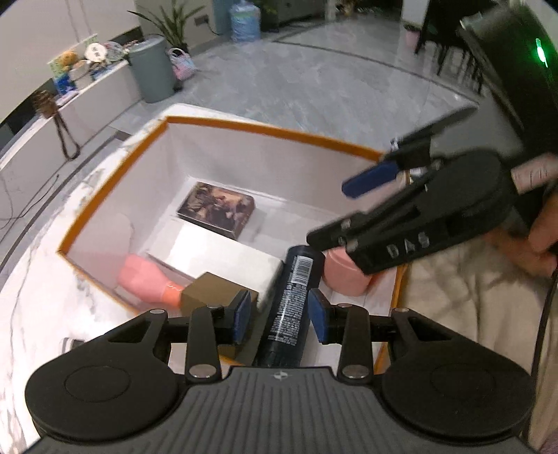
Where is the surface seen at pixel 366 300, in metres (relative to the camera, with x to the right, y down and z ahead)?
(0.087, 0.069, 0.250)

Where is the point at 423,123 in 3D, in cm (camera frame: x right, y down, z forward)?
(74.7, -57.0, 112.0)

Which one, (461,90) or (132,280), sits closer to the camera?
(132,280)

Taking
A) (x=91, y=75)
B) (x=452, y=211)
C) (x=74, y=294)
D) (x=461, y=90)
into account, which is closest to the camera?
(x=452, y=211)

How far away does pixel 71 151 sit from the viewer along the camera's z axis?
1128 mm

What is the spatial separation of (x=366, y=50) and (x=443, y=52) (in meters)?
0.681

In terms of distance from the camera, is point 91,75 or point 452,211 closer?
point 452,211

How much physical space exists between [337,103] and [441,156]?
4.199 ft

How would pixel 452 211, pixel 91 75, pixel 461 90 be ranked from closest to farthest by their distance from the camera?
pixel 452 211, pixel 91 75, pixel 461 90

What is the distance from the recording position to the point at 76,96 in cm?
100.0

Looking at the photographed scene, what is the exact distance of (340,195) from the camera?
0.952 feet

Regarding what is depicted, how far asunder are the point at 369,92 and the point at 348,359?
5.134 ft

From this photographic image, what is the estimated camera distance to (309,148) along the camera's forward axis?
0.833 ft

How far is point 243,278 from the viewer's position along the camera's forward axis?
25.5 cm

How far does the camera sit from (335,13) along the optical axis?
8.415ft

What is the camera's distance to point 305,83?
1341mm

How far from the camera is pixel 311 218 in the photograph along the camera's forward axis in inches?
12.78

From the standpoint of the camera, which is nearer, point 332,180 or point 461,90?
point 332,180

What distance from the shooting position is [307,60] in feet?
5.150

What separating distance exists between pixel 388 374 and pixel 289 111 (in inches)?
50.40

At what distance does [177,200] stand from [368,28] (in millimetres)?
3343

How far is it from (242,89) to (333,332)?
1527 mm

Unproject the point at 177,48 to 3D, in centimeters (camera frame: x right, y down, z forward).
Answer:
(-69.8, -125.4, 134.0)
